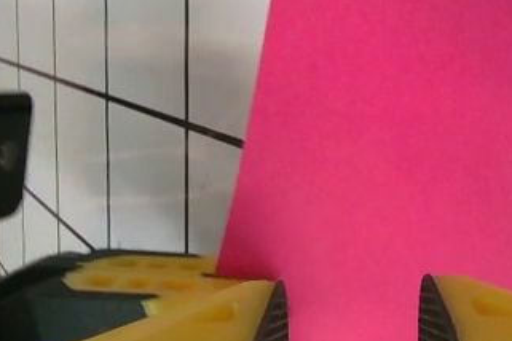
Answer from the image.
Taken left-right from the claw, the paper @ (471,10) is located 0.030 m right.
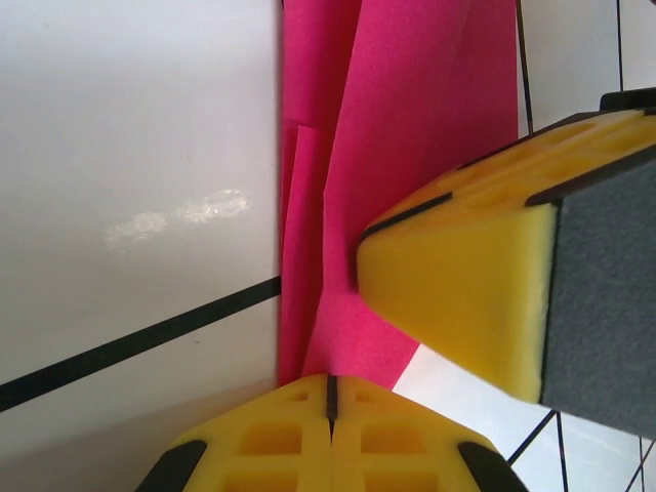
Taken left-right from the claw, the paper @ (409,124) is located 0.020 m right.
